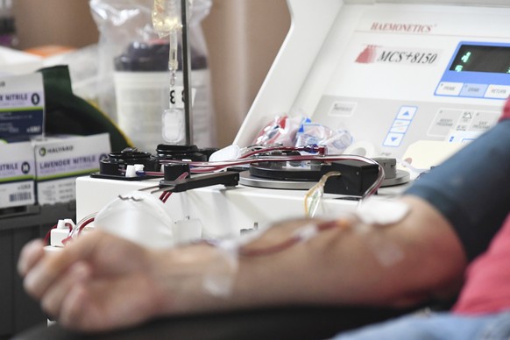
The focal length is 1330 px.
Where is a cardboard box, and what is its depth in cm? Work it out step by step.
Location: (66, 165)
Edge pixels: (36, 191), (106, 133)
Span in pixels = sqrt((106 - 36)**2 + (191 - 133)**2) = 91 px
Physical span ~ 15.0 cm
Depth = focal length * physical span / span in pixels = 1330 * 15.0 / 91 = 219.2 cm
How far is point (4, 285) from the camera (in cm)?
214.0
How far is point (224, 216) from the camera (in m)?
1.590
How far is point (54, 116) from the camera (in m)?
2.259
